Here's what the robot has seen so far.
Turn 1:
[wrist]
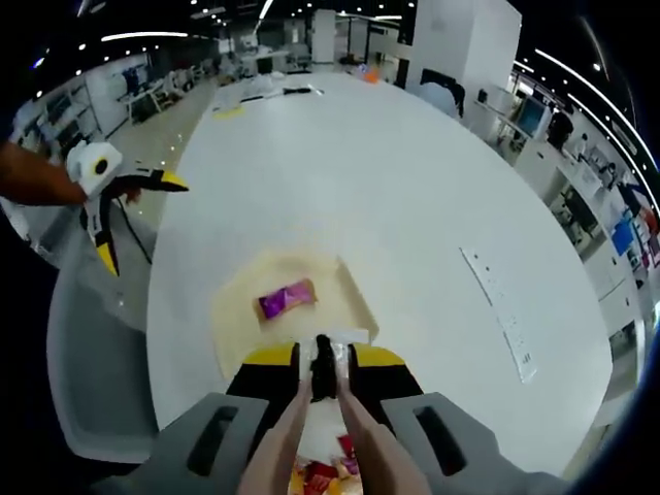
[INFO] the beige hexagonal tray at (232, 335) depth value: 0.261m
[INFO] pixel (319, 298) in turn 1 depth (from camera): 0.299m
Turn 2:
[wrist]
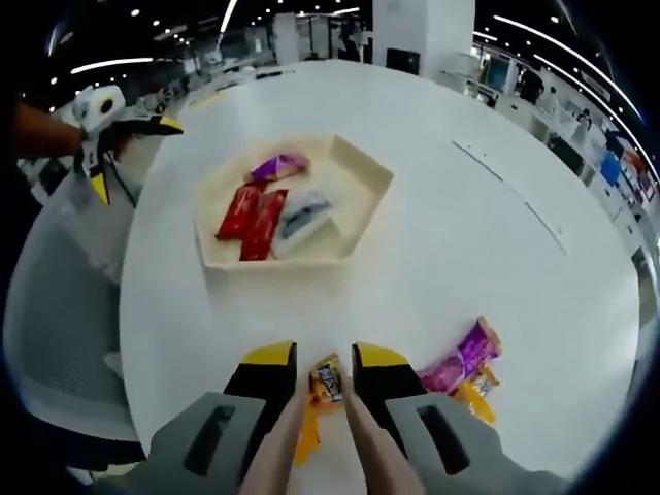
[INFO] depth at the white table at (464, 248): 0.195m
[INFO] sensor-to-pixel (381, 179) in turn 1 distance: 0.468m
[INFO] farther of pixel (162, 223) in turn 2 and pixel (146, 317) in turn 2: Pixel (162, 223) in turn 2
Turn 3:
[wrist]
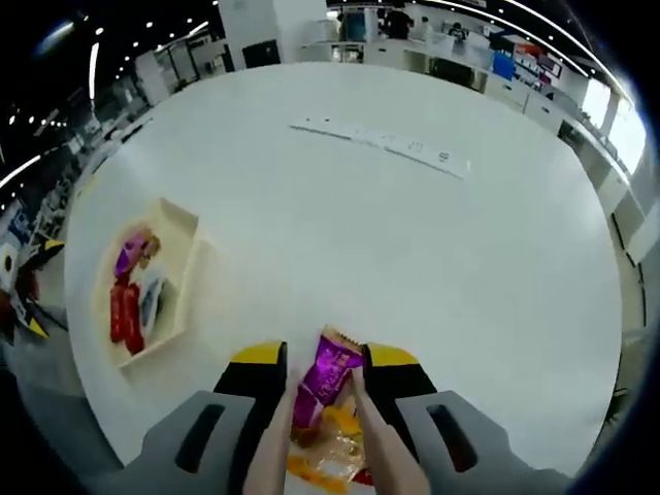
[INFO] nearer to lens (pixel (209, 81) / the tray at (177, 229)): The tray at (177, 229)
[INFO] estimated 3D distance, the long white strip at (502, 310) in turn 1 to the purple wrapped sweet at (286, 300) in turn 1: 0.375m
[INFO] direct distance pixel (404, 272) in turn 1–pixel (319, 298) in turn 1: 0.144m
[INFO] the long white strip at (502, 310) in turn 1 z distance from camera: 0.289m
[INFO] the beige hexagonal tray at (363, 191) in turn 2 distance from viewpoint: 0.235m
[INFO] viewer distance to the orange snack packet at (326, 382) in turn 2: 0.114m
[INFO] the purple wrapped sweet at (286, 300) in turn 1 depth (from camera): 0.279m
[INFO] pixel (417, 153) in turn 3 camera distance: 0.266m
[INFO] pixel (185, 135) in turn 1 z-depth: 2.556m
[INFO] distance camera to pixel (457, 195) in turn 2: 0.241m
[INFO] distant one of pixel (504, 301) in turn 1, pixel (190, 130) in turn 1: Pixel (190, 130) in turn 1
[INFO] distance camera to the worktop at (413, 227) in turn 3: 0.202m
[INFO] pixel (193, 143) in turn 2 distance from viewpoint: 0.387m
